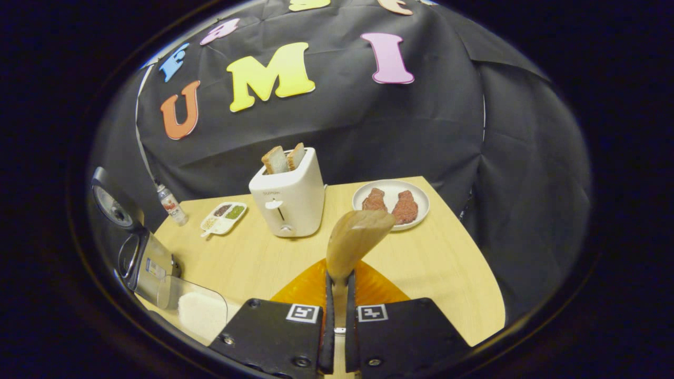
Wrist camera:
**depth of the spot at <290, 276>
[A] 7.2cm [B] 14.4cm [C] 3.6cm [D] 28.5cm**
[D] 28.5cm

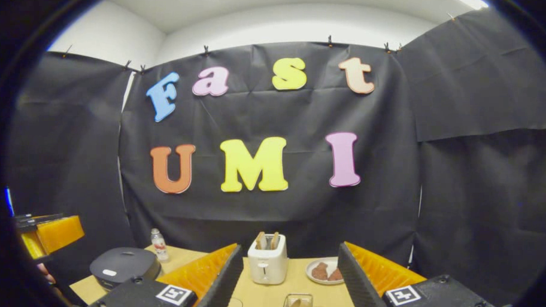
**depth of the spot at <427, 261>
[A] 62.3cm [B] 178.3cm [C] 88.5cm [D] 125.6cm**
[A] 62.3cm

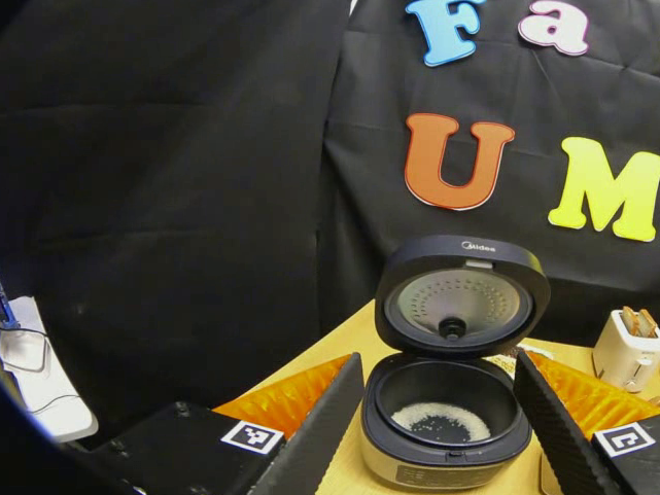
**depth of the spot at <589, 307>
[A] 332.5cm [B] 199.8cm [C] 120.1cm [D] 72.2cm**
[D] 72.2cm

